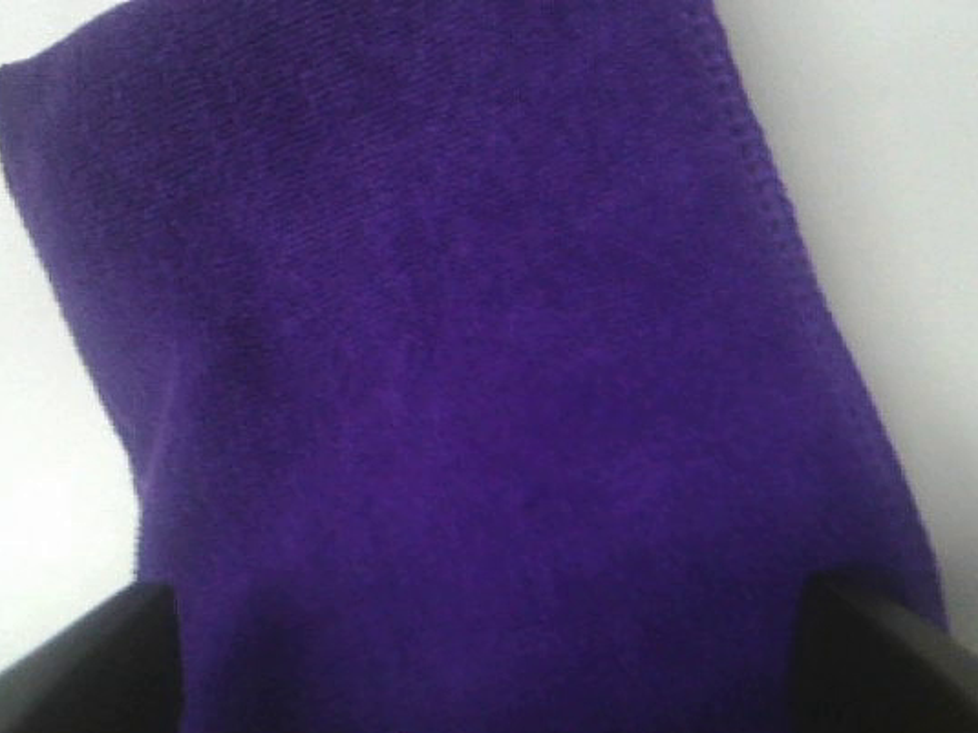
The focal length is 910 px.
* **pre-approach TCP alignment for the towel at pixel column 443, row 401:** 0.5 centimeters to the left, 2.6 centimeters up
* **fingertip plane to the towel at pixel column 443, row 401:** 2.2 centimeters
